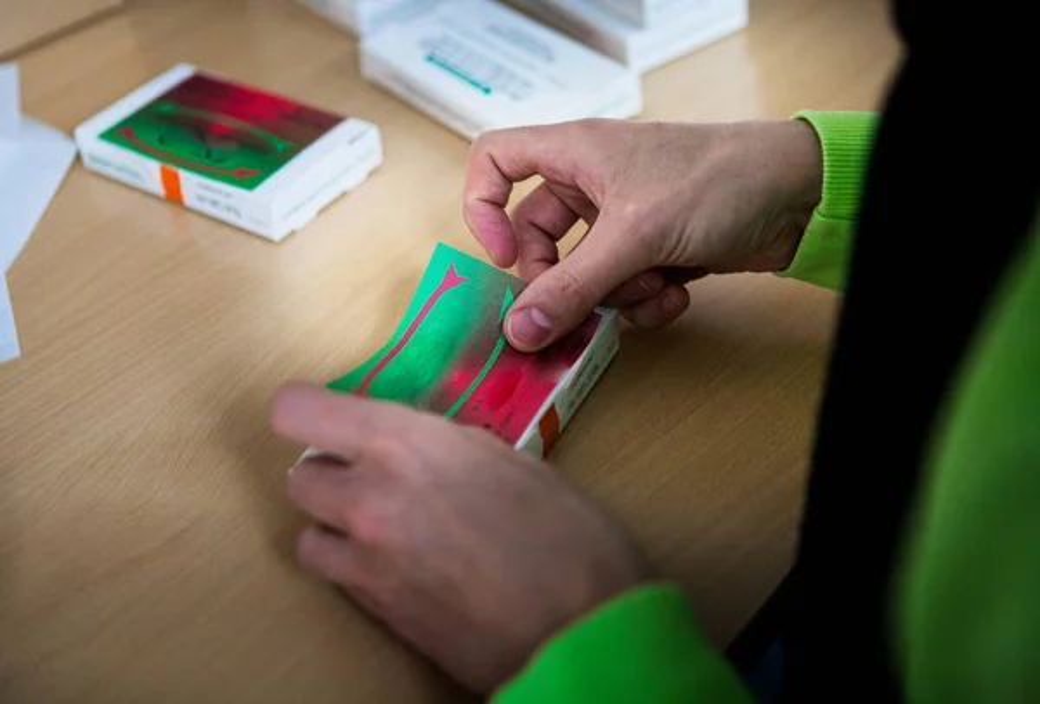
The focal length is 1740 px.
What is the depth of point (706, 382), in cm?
65.7
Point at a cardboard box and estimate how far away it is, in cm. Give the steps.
Pixel: (481, 358)
Endpoints: (387, 340), (598, 378)
Apparent size = sqrt((598 - 387)^2 + (378 - 340)^2) = 214 px
Real size: about 8.0 cm
Depth = focal length * real size / apparent size = 1740 * 8.0 / 214 = 65.0 cm
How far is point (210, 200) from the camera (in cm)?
74.5
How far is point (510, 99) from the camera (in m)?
0.785
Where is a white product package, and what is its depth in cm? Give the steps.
Pixel: (231, 151)
Endpoints: (78, 127), (373, 169)
Apparent size = sqrt((373 - 78)^2 + (169 - 127)^2) = 298 px
Real size: about 13.0 cm
Depth = focal length * real size / apparent size = 1740 * 13.0 / 298 = 75.9 cm
